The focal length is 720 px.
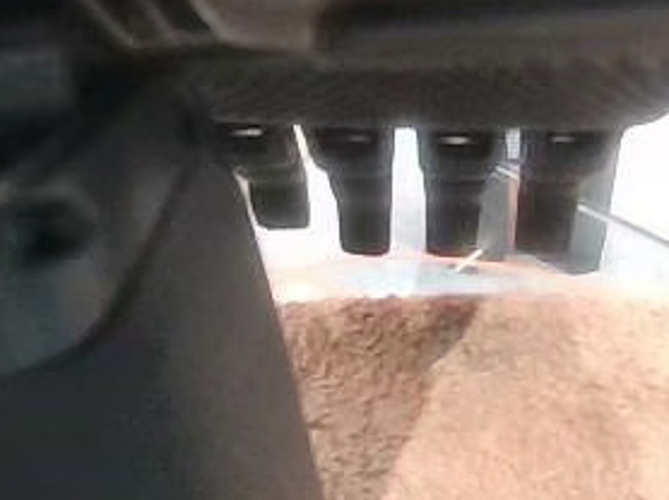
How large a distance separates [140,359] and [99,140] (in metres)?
0.016

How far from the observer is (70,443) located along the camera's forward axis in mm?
53

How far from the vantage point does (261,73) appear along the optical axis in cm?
6.6

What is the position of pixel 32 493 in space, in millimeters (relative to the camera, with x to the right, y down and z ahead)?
(-21, 17, 52)

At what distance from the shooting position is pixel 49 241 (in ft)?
0.165

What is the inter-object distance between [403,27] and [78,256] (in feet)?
0.096

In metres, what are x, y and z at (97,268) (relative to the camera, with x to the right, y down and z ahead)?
(-0.016, 0.001, 0.052)

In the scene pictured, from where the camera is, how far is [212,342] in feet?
0.201

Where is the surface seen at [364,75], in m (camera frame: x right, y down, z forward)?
(0.003, -0.016, 0.067)

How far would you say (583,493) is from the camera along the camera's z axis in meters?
0.137

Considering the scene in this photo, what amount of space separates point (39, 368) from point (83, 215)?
1.1 centimetres

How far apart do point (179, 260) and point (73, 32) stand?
0.058ft

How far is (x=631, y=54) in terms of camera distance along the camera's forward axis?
60 millimetres

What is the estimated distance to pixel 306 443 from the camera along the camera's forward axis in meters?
0.079

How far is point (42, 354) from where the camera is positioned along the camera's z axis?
5.1 centimetres

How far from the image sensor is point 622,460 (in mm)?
142
